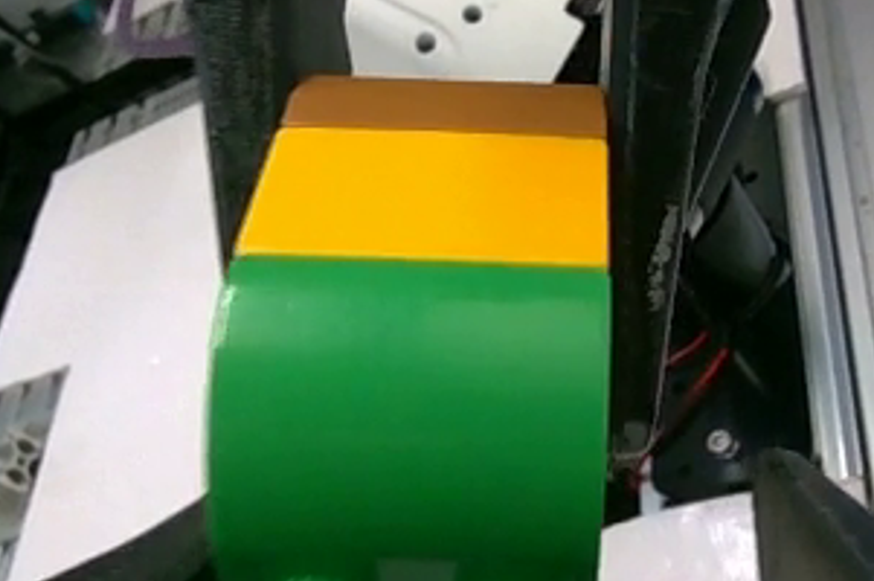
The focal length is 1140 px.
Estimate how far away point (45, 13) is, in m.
2.488
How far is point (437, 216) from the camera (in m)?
0.099
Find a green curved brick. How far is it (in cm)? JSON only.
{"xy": [410, 408], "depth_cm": 8.9}
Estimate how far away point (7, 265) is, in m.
2.490
